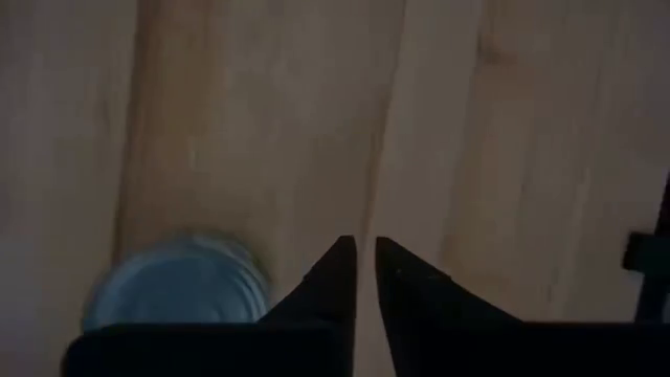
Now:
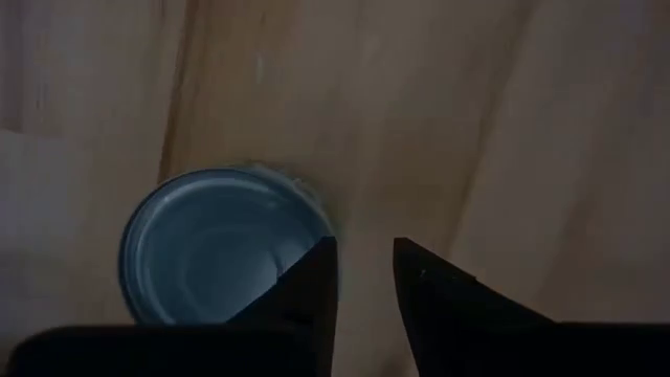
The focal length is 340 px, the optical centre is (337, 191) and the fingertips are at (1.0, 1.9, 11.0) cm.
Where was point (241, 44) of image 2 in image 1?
[175, 138]
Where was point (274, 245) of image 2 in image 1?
[217, 300]
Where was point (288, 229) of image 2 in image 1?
[227, 287]
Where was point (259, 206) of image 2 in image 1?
[201, 271]
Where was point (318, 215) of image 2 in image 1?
[252, 272]
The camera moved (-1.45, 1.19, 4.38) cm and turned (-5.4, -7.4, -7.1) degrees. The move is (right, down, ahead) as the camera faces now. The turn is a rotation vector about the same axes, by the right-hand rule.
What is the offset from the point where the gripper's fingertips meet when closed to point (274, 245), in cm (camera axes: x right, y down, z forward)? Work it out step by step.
Same point in image 1: (217, 300)
Lens distortion: small, but the point shifts too little to triangulate reliably
Depth by eye ≈ 14.1 cm
Right of the camera = (x − centre x) × depth / focal length = (274 − 337) × 14.1 / 340 = -2.6 cm
Down from the camera = (y − centre y) × depth / focal length = (245 − 191) × 14.1 / 340 = 2.2 cm
Offset = (right, down, depth) − fingertips = (-2.6, 2.2, 14.1) − (1.0, 1.9, 11.0) = (-3.6, 0.3, 3.1) cm
Would the fingertips close on that exact spot? no
